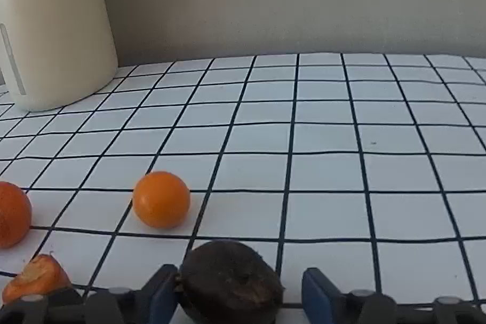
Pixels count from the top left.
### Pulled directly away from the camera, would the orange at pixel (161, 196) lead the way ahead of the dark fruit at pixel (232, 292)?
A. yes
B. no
A.

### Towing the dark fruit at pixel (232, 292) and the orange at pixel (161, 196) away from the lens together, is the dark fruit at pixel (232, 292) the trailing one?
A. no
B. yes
B.

